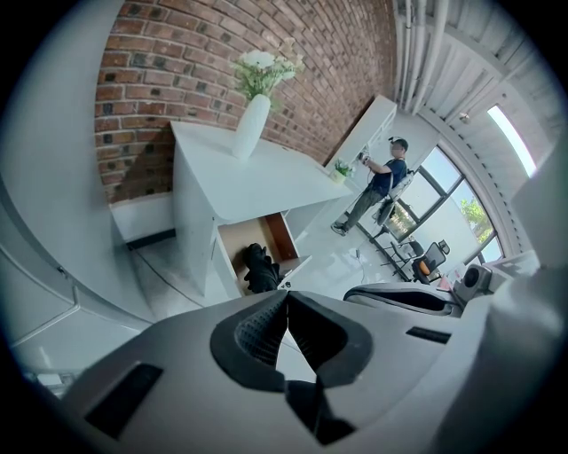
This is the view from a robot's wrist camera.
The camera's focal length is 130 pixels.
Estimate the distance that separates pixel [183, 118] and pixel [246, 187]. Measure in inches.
20.3 inches

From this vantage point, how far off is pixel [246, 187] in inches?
12.1 inches

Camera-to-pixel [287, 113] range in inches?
29.6 inches

